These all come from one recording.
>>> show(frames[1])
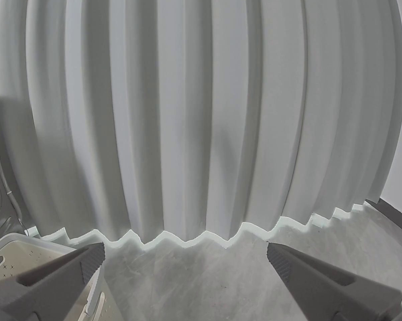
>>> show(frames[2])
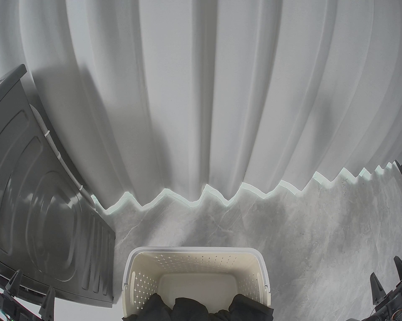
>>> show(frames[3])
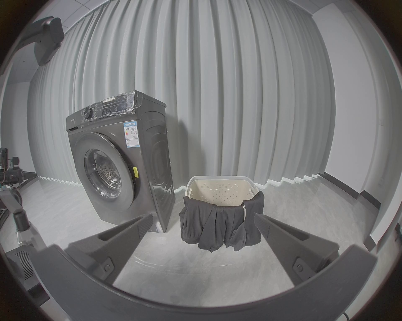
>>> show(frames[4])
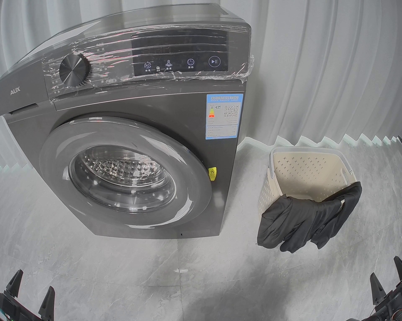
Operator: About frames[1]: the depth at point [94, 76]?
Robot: 0.522 m
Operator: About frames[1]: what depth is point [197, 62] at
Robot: 0.567 m
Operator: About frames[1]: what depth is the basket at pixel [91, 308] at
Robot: 0.223 m
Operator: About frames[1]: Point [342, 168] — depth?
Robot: 0.827 m
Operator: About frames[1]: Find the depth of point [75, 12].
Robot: 0.417 m
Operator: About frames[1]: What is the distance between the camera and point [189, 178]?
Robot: 0.704 m
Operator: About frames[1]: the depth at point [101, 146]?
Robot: 0.616 m
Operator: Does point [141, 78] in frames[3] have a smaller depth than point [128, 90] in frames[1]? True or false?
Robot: False
